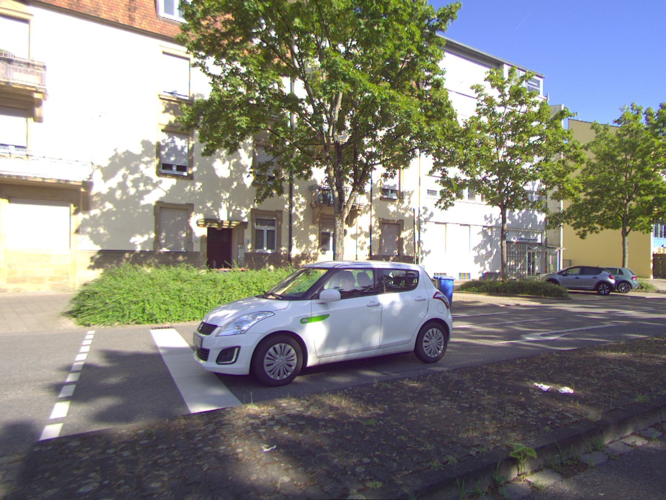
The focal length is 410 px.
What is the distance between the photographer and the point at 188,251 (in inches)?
773

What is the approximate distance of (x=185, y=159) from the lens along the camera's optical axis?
19.7 m

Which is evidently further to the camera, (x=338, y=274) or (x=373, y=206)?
(x=373, y=206)

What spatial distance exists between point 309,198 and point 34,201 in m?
11.9

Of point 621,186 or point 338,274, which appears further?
point 621,186

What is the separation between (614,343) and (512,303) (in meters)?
9.10

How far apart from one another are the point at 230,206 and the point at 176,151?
3410mm

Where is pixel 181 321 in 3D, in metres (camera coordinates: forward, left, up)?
(10.33, 3.70, -1.68)

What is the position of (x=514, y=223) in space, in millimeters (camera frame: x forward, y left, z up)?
(30487, -13865, 1906)

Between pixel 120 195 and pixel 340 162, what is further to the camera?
pixel 120 195

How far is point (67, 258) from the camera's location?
57.5 ft

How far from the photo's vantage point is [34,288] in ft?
54.1

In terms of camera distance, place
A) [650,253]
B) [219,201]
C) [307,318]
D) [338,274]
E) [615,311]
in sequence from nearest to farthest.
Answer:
[307,318]
[338,274]
[615,311]
[219,201]
[650,253]

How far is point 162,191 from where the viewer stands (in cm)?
1919

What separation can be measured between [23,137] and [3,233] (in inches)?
146

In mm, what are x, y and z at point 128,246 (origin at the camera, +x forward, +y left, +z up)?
(18540, 8924, 165)

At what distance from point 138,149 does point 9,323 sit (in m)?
10.8

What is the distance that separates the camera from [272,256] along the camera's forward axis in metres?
21.6

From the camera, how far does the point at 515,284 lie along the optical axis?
64.3 ft

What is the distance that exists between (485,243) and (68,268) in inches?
983

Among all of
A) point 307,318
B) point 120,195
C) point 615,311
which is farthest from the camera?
point 120,195

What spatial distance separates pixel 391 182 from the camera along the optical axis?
25382mm

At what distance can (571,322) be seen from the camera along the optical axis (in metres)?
9.89
